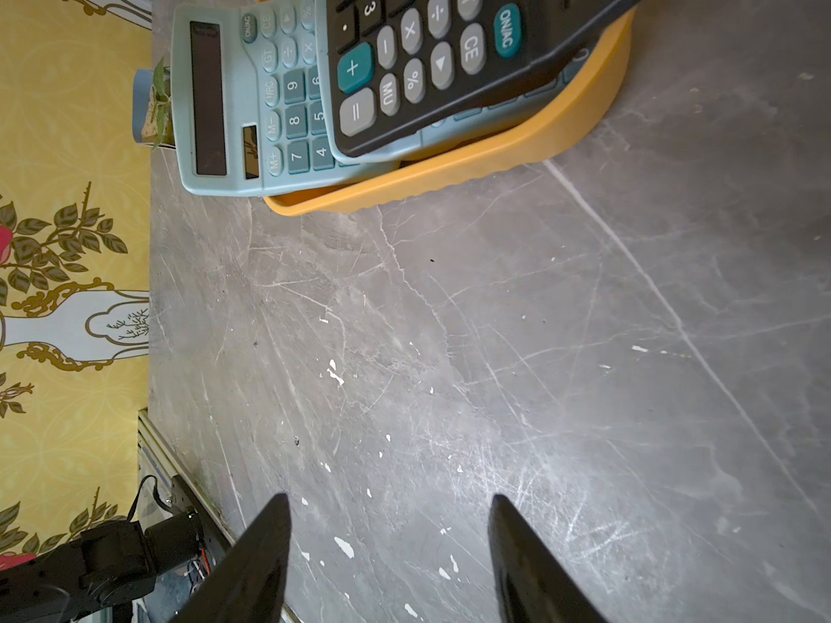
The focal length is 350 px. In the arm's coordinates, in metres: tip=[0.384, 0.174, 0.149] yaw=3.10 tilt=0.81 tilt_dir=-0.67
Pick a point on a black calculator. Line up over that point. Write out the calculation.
Black calculator: at (441, 54)
Spot straight below the gripper: (547, 402)
Offset right in the image ≈ -0.022 m
Offset up in the image ≈ 0.156 m
Image right, in the arm's axes = (cos(yaw), sin(yaw)) = (cos(3.10), sin(3.10)) = (-0.999, 0.042)
Image up, in the arm's axes = (-sin(yaw), cos(yaw)) = (-0.042, -0.999)
Move = offset right · image right + offset up · image up = -0.022 · (-0.999, 0.042) + 0.156 · (-0.042, -0.999) = (0.015, -0.157) m
Goal = tip + move = (0.384, 0.174) + (0.015, -0.157) = (0.399, 0.017) m
Distance to move = √(0.015² + (-0.157)²) = 0.158 m
Already lined up (within 0.02 m)? 0.158 ≥ 0.02, so no
